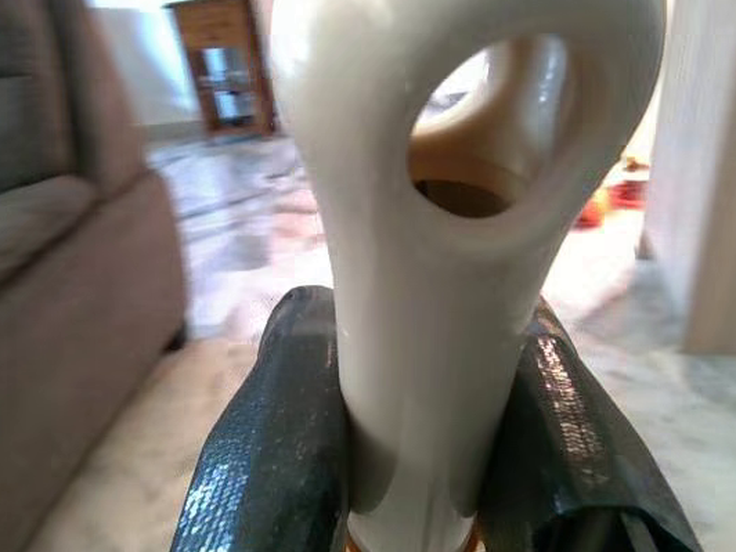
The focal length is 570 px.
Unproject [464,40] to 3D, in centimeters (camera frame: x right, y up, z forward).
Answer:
(1.1, 2.6, 6.3)

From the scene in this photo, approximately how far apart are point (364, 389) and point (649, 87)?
5.5cm

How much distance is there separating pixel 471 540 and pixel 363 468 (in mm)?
29

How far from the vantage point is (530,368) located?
0.075 meters

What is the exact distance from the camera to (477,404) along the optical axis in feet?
0.211

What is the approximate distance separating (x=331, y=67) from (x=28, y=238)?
3.322 feet

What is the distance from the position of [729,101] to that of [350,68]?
1.120 metres

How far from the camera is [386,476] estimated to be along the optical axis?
0.070 m

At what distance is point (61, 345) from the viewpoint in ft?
3.124

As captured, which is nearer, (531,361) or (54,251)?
(531,361)

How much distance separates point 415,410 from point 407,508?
20 millimetres

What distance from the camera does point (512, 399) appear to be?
0.243ft

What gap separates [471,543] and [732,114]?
109.9cm

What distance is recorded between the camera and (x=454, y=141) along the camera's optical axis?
70 millimetres

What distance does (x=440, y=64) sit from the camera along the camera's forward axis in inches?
2.53

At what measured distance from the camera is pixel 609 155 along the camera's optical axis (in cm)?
7.3

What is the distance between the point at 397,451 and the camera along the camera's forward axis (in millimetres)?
67

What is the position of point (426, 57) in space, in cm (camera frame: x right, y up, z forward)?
(0.7, 2.4, 6.3)

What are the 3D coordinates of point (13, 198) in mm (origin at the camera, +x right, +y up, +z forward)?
(-610, 133, 965)

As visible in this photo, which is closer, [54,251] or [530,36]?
[530,36]

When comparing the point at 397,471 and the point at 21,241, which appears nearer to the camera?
the point at 397,471
